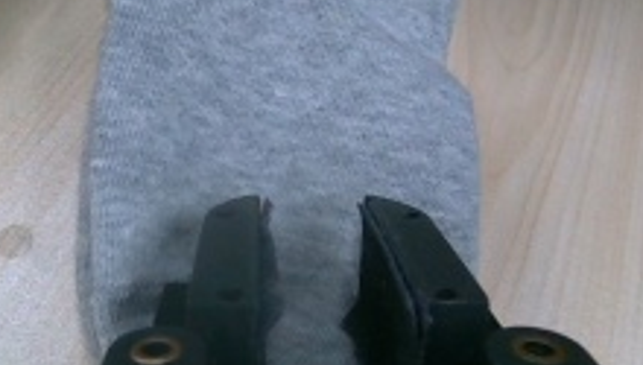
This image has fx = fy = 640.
The surface at (62, 68) has a depth from the camera of 12.5 cm.
Between the surface at (425, 290) and the surface at (398, 135), the one closer to the camera is the surface at (425, 290).
The image puts the surface at (94, 322) at a depth of 9.3 cm.
The surface at (182, 121) sits 10.7 cm from the camera.
